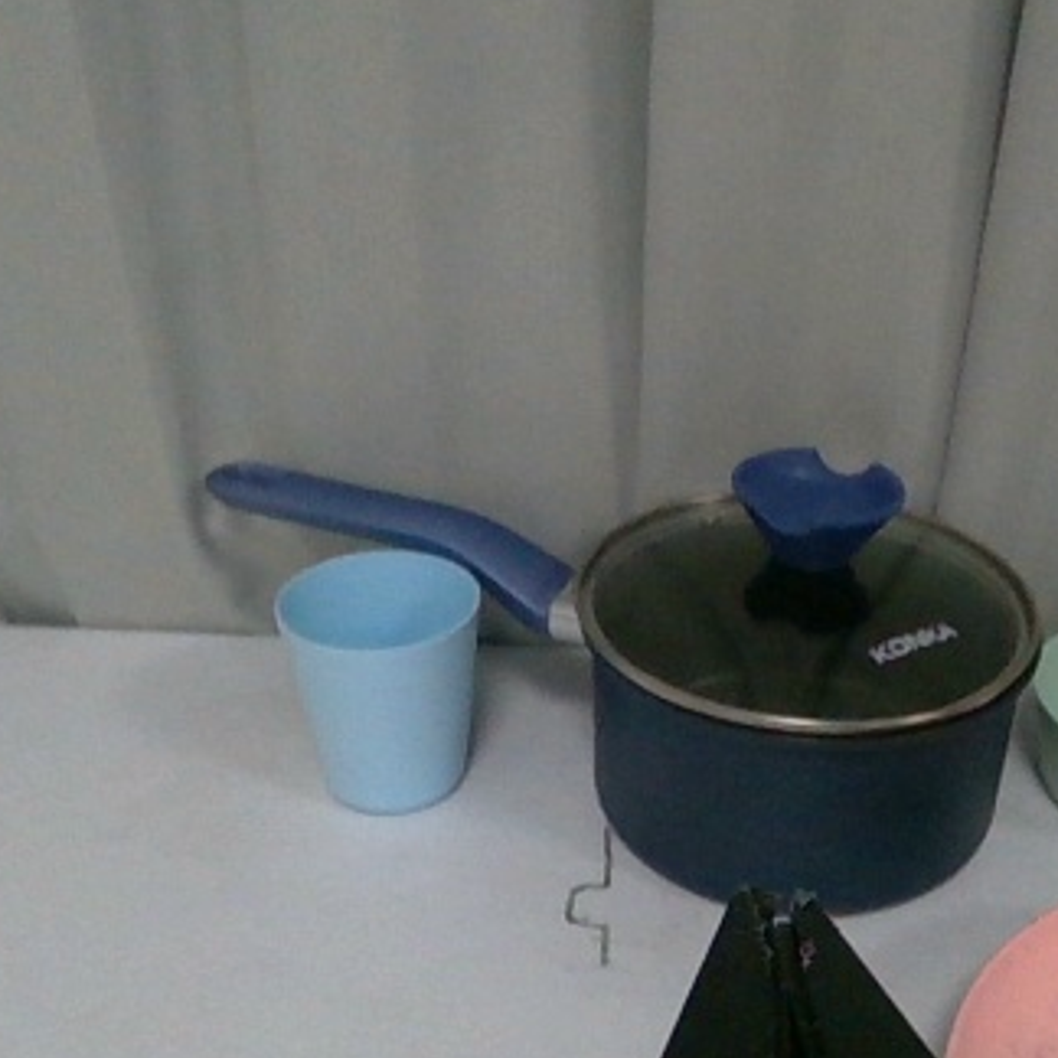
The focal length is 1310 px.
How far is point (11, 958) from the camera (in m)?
0.450
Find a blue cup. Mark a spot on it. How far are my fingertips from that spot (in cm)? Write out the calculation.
Where the fingertips would meet: pixel (744, 901), depth ≈ 10.2 cm
Blue cup: pixel (380, 723), depth ≈ 48.3 cm
Forward = object depth − fingertip depth = 48.3 − 10.2 = 38.1 cm
Right of the fingertips ≈ -10.1 cm
Down from the fingertips ≈ 1.4 cm
Total distance = √(forward² + right² + down²) = √(38.1² + (-10.1)² + 1.4²) = 39.4 cm
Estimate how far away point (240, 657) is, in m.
0.608
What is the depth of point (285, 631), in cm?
47.1
